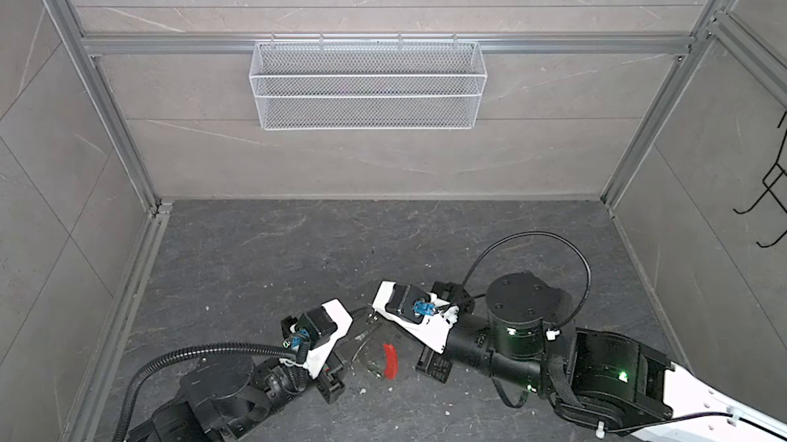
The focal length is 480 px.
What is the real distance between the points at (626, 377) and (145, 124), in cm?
106.3
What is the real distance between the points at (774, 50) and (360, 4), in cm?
69.7
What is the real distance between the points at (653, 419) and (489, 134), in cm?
82.5
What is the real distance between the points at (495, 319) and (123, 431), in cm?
36.3
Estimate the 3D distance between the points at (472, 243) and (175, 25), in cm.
77.6
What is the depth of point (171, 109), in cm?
106.5
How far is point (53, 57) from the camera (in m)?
0.877
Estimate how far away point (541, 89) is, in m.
1.018
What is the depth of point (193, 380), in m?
0.454
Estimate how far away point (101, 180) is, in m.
1.036
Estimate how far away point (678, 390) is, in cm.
42.1
